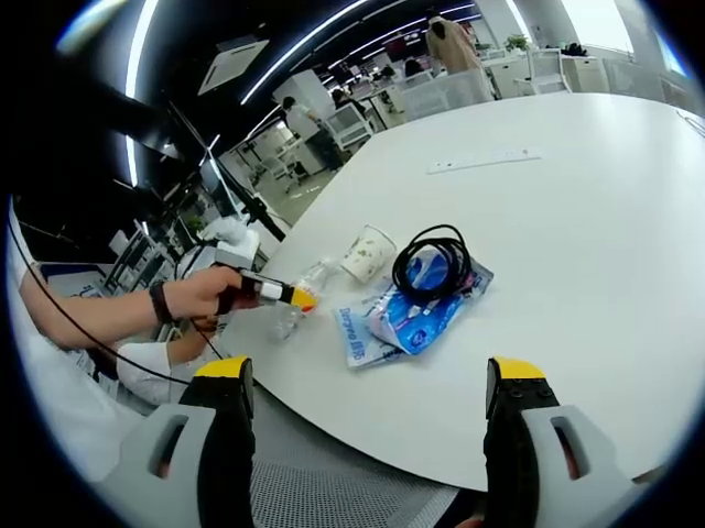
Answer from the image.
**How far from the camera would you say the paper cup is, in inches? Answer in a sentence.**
The paper cup sits about 14.3 in away.

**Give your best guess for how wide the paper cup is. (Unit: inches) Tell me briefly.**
Around 2.3 in across.

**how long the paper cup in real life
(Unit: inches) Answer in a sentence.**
I make the paper cup about 3.3 in.

